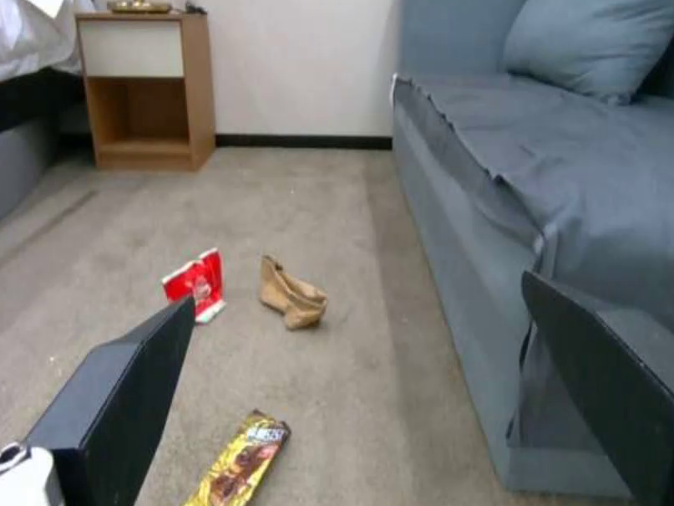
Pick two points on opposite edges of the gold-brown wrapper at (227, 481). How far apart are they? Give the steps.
Physical size ≈ 6.7 cm
Edge pixels: (210, 469), (250, 498)
Size in pixels = √((250 - 210)² + (498 - 469)²) = 49 px
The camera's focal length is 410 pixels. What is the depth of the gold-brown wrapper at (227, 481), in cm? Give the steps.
Depth = focal length × physical size / size in pixels = 410 × 6.7 / 49 = 56.1 cm
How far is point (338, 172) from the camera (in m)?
1.638
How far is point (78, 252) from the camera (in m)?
1.073
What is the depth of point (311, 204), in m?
1.364
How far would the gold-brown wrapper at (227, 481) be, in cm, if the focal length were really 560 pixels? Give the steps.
Depth = focal length × physical size / size in pixels = 560 × 6.7 / 49 = 76.6 cm
